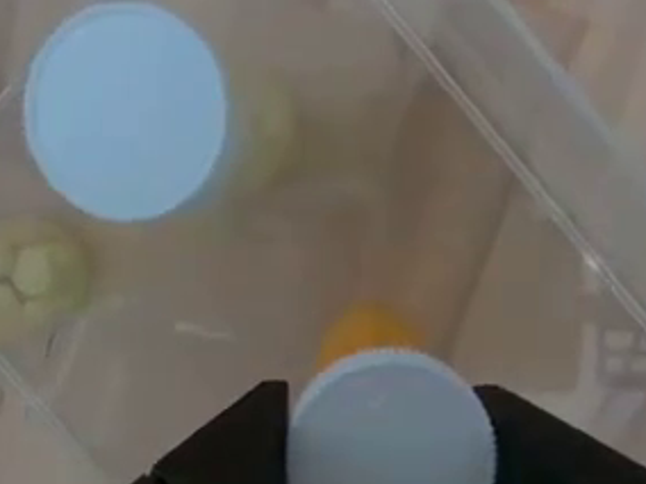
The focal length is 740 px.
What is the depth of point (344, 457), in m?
0.09
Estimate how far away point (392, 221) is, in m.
0.15
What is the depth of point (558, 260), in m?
0.15
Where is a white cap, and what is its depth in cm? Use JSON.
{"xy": [394, 448], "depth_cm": 8.8}
